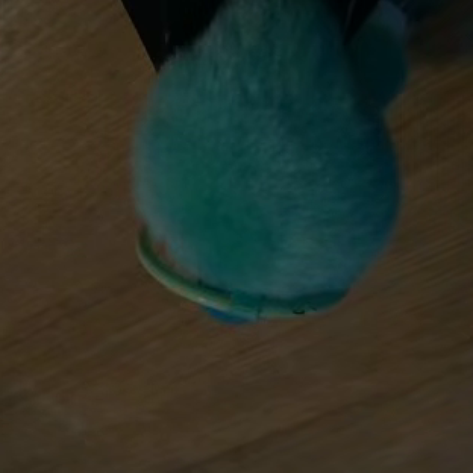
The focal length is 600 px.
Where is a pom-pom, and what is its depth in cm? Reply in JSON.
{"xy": [267, 182], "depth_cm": 7.8}
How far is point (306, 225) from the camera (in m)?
0.08
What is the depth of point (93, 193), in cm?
23.0
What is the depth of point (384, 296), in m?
0.24
